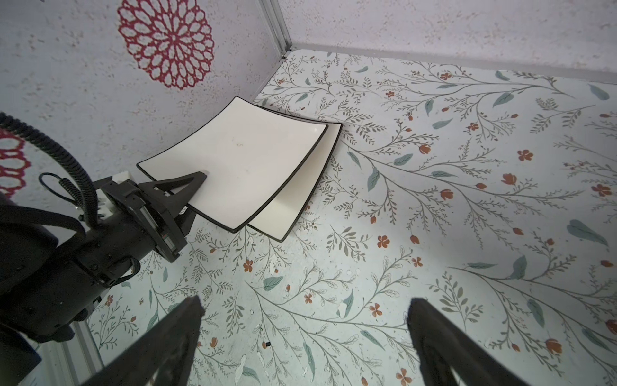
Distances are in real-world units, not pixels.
The distance of point (228, 317) from point (299, 182) is about 22 cm.
The estimated depth of point (299, 182) from the camera is 37 cm.
From the viewpoint of this photo, point (417, 204) is 30 cm away.
The depth of point (228, 317) is 32 cm.
The distance from the camera to point (217, 251) is 37 cm.
The distance from point (412, 171) to point (240, 265) is 30 cm.
Along the camera's viewing axis, point (240, 265) is 35 cm out.
